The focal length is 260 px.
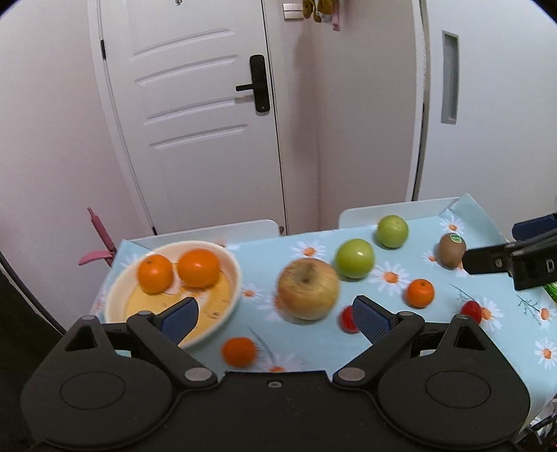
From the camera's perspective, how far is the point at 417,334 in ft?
0.262

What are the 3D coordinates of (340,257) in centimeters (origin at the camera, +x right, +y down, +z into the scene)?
(8.6, 2.2, 33.8)

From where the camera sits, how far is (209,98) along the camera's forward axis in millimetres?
1028

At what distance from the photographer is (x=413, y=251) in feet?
1.243

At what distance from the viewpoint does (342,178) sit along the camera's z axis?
940 mm

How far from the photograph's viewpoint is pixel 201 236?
42.2 centimetres

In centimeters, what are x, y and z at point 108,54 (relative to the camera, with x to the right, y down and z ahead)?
(-79.4, -88.8, 79.3)

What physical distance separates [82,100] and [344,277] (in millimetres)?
1218

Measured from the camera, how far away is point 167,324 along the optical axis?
105 millimetres

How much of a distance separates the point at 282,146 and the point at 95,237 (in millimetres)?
956

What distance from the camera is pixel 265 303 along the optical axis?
33.4cm

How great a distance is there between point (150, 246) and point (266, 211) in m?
1.031

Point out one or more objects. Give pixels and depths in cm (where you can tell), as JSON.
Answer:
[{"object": "yellowish apple", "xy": [308, 289], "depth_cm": 27.4}, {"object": "white door", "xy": [195, 115], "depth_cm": 106.8}, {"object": "cream bowl", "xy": [228, 299]}, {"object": "kiwi", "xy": [452, 250], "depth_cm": 32.9}]

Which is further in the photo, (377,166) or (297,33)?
(297,33)

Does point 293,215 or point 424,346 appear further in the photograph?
point 293,215

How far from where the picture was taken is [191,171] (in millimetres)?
1232

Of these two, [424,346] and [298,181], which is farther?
[298,181]

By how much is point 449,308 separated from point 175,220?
137.7cm
